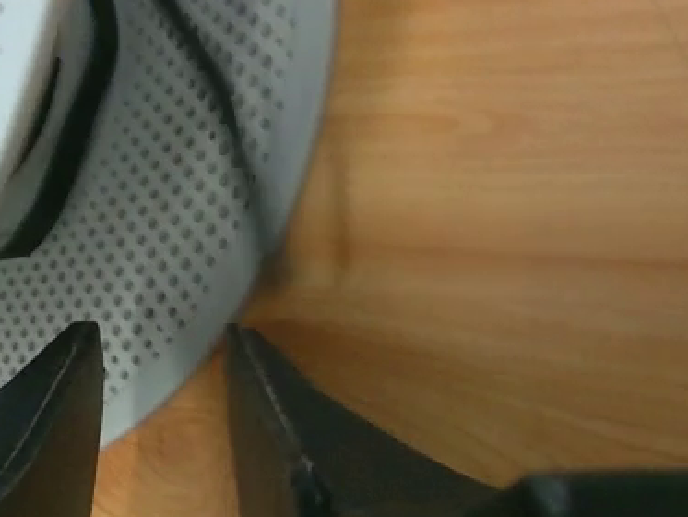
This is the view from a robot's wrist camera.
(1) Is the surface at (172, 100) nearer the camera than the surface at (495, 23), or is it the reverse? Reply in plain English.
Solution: Should be the surface at (495, 23).
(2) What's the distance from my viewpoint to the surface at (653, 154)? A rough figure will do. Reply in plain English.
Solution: I'd say 12 cm.
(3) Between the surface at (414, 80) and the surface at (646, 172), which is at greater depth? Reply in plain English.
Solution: The surface at (414, 80), it's more distant.
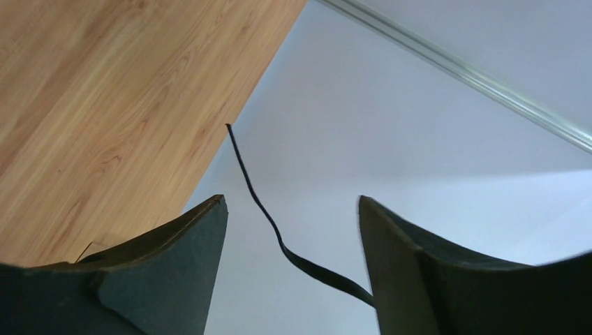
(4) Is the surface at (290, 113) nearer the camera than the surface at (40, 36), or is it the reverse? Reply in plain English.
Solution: Should be the surface at (40, 36).
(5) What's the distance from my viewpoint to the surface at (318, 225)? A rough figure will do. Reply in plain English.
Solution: I'd say 64 cm.
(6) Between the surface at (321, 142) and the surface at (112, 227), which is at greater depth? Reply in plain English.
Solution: The surface at (321, 142), it's more distant.
